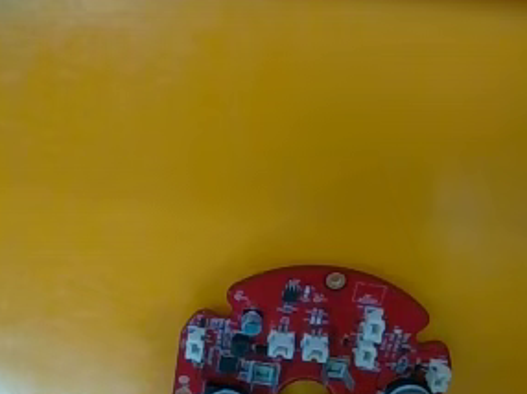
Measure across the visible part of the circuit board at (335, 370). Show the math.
True size ≈ 9.2 cm
Endpoints: (175, 370), (450, 370)
Apparent size = 450 − 175 = 275 px
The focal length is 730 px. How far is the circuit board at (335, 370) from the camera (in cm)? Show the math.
Distance = focal length × true size / apparent size = 730 × 9.2 / 275 = 24.4 cm
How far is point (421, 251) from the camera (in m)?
0.238
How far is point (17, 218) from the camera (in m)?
0.236
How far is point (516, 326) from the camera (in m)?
0.247
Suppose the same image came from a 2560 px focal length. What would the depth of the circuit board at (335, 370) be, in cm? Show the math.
Distance = focal length × true size / apparent size = 2560 × 9.2 / 275 = 85.6 cm
